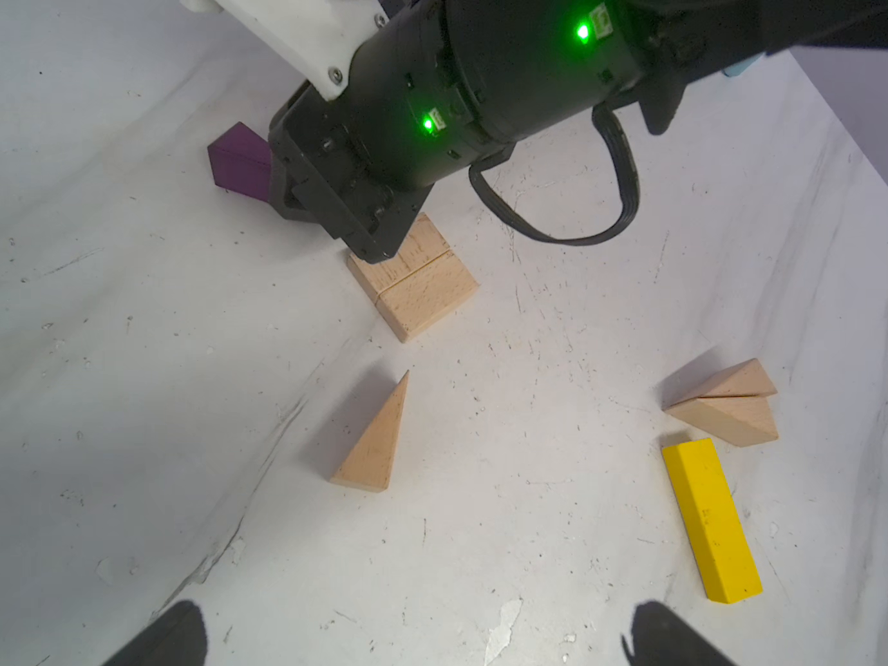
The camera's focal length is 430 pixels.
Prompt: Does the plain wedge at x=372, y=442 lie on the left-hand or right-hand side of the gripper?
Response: left

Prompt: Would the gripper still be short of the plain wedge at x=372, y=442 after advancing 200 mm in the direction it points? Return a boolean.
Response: false

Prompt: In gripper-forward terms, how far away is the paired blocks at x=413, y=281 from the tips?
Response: ~7.6 in

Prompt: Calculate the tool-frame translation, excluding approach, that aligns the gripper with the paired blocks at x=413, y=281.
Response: 0.2 in left and 0.8 in up

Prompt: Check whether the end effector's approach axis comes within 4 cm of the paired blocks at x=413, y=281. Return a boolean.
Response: true

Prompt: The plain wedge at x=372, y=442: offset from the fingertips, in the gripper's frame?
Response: 1.0 in left, 1.2 in down and 4.4 in forward

